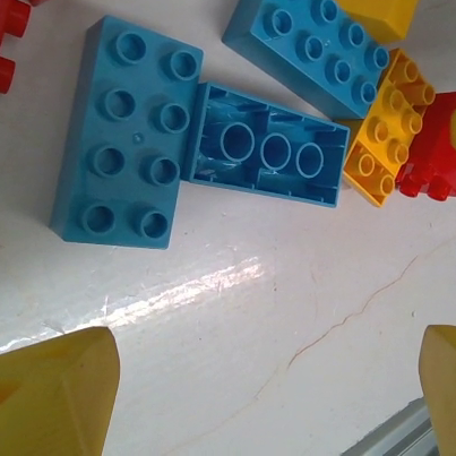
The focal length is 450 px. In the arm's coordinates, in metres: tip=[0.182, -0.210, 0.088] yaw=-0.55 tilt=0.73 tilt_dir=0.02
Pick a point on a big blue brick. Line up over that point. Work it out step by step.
Big blue brick: pixel (254, 145)
Where the gripper would land: (138, 274)
Gap right in the image ≈ 0.033 m
Gap up in the image ≈ 0.045 m
Image right, in the arm's axes = (cos(yaw), sin(yaw)) = (cos(-0.55), sin(-0.55)) = (0.853, -0.523)
Image up, in the arm's axes = (-sin(yaw), cos(yaw)) = (0.523, 0.853)
Move = gap right · image right + gap up · image up = 0.033 · (0.853, -0.523) + 0.045 · (0.523, 0.853) = (0.052, 0.021) m
Target = tip + move = (0.182, -0.210) + (0.052, 0.021) = (0.234, -0.189) m
Distance to move = √(0.052² + 0.021²) = 0.056 m
Lined up to begin with (within 0.02 m)? 0.056 ≥ 0.02, so no
